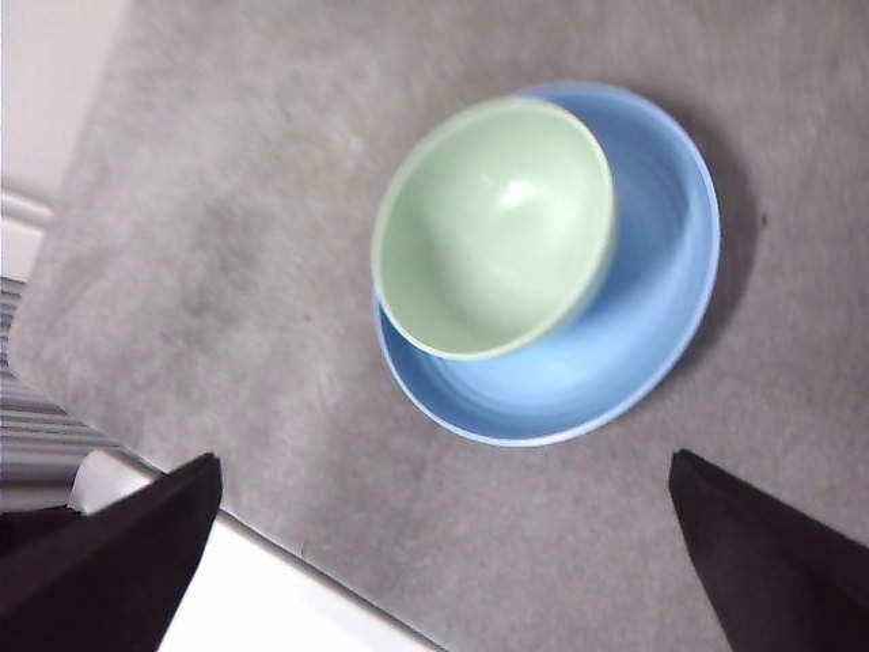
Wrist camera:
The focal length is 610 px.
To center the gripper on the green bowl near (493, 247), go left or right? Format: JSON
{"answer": "right"}

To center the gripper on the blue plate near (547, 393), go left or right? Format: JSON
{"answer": "right"}

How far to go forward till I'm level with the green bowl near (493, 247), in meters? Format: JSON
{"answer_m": 0.253}

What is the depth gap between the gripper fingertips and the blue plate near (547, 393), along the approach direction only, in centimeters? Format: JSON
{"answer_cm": 18.7}

